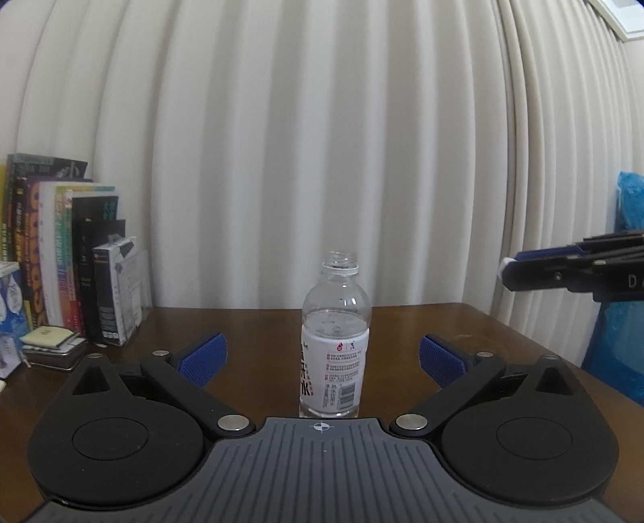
[request] So how far away from us is the spot at pixel (x=510, y=308) in this picture? Tell me briefly.
[reply] 68.8 cm, roughly.
[request] So how far away from us is the spot at pixel (x=497, y=83) in this picture? Tell me briefly.
[reply] 60.0 cm, roughly.
[request] So how far away from us is the spot at pixel (x=95, y=87) in this picture? Tell me briefly.
[reply] 40.8 cm, roughly.
